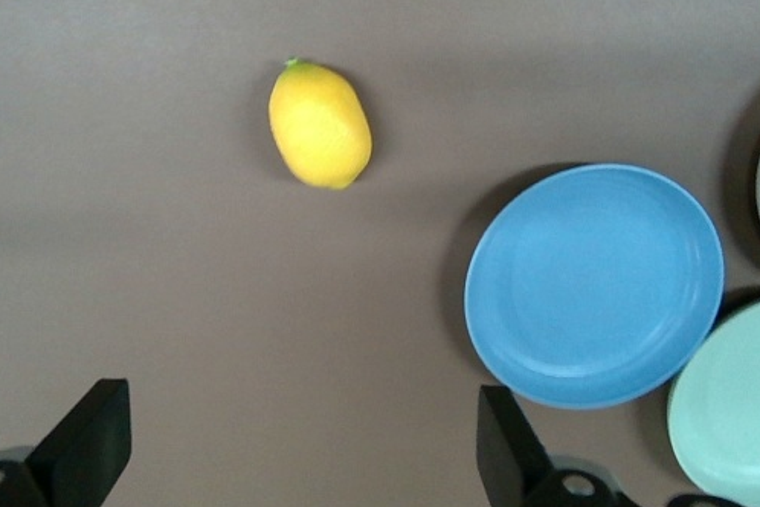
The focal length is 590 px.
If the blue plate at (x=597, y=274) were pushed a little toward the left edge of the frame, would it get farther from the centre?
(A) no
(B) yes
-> A
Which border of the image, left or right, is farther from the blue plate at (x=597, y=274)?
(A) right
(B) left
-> B
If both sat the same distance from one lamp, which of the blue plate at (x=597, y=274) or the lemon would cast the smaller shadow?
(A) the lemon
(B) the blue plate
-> A
